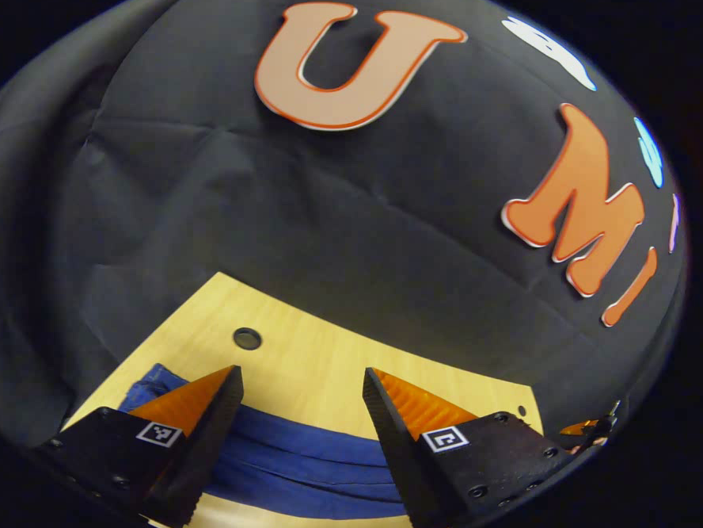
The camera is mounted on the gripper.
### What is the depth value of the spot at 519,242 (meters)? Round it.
0.36m.

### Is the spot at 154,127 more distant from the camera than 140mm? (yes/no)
Yes.

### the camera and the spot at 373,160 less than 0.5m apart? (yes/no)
Yes.

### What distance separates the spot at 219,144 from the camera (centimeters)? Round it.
34cm.

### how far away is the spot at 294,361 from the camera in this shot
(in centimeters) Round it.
43cm.

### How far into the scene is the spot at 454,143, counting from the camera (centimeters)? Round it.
30cm.

